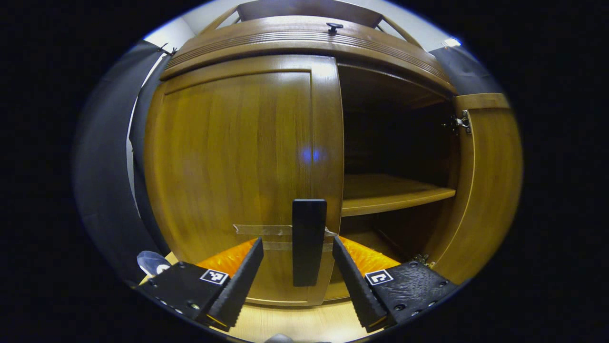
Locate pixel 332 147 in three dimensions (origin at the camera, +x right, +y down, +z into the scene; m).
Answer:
(0.030, -0.030, 0.146)

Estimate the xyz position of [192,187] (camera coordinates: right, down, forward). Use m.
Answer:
(-0.127, 0.018, 0.142)

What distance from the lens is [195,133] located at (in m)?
0.133

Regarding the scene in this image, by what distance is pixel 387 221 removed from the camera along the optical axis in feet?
1.457

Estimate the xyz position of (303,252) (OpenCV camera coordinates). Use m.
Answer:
(0.001, 0.087, 0.132)

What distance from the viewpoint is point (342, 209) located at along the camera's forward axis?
162mm

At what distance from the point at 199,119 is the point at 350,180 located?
31.8 centimetres

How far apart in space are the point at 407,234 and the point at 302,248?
1.231 feet

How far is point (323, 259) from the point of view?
160 millimetres

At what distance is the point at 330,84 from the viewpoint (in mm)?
136

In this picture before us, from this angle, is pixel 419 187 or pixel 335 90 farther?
pixel 419 187

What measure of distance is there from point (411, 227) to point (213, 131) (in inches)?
18.94

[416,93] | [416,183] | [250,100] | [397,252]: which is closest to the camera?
[250,100]

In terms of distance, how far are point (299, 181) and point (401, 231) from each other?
16.17 inches

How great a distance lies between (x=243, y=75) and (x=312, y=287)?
33.8 centimetres

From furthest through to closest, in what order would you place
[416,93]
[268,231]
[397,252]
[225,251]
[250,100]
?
[397,252]
[416,93]
[268,231]
[250,100]
[225,251]

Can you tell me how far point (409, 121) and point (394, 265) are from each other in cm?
40.2

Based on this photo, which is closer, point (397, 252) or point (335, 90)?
point (335, 90)

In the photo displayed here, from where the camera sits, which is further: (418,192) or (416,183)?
(416,183)

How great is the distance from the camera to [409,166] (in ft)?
1.111

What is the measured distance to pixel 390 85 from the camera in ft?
0.596

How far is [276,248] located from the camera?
0.522 ft

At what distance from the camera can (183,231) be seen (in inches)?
5.94
